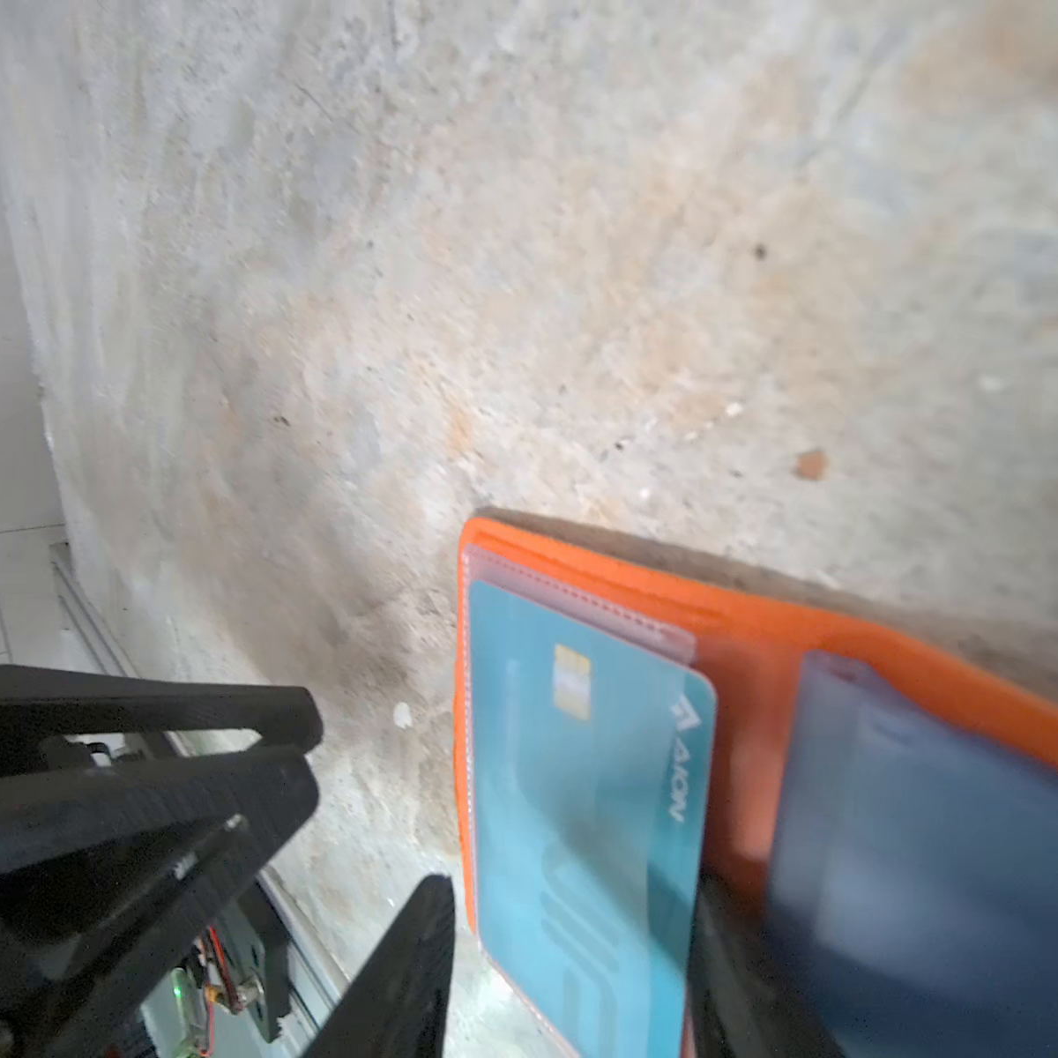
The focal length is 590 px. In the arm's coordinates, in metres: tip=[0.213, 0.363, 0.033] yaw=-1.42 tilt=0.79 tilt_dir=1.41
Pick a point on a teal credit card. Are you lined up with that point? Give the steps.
Teal credit card: pixel (586, 779)
Going straight down, the gripper lands at: (598, 872)
Gap right in the picture ≈ -0.003 m
Gap up in the picture ≈ 0.016 m
Picture right, in the arm's axes = (cos(yaw), sin(yaw)) = (cos(-1.42), sin(-1.42)) = (0.150, -0.989)
Picture up, in the arm's axes = (-sin(yaw), cos(yaw)) = (0.989, 0.150)
Move = gap right × picture right + gap up × picture up = -0.003 × (0.150, -0.989) + 0.016 × (0.989, 0.150) = (0.015, 0.005) m
New position = tip + move = (0.213, 0.363) + (0.015, 0.005) = (0.228, 0.368) m
Distance to move = √(0.015² + 0.005²) = 0.016 m
Lined up (within 0.02 m)? 0.016 < 0.02, so yes
